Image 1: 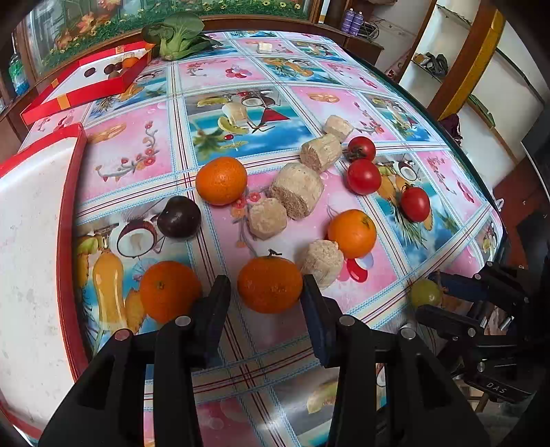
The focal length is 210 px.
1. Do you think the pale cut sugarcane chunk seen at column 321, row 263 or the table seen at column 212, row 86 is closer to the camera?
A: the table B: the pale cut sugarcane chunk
B
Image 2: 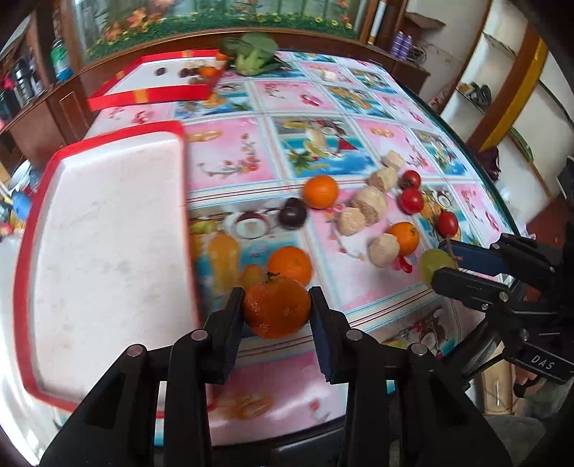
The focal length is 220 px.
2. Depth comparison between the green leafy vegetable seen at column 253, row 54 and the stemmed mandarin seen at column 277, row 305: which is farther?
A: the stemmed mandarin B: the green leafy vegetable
B
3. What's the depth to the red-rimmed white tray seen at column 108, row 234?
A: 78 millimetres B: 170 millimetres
B
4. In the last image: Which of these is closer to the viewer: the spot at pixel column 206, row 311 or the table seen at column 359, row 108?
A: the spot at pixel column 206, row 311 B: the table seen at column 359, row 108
A
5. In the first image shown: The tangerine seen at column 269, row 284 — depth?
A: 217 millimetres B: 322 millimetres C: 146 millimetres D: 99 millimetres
D
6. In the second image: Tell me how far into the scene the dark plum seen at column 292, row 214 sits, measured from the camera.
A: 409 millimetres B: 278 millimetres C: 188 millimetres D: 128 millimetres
C
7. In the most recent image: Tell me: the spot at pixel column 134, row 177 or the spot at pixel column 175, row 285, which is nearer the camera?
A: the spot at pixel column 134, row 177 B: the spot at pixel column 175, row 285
B
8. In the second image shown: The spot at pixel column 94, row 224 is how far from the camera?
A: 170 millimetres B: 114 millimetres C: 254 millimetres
A
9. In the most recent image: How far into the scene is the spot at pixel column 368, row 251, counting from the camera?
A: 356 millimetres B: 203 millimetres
B
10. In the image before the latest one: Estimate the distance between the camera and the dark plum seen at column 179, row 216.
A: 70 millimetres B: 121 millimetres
B
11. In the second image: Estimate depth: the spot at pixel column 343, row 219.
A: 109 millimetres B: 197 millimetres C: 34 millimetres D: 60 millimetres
B
